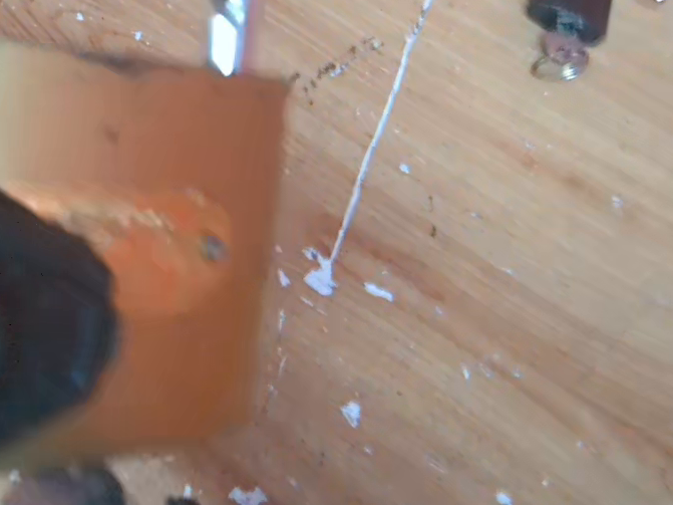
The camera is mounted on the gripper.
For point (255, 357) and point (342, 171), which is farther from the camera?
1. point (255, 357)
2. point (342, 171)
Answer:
2
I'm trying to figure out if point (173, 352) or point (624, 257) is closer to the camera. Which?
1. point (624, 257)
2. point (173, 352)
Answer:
2
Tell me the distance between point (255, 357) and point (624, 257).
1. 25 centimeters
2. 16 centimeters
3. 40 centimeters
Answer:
1
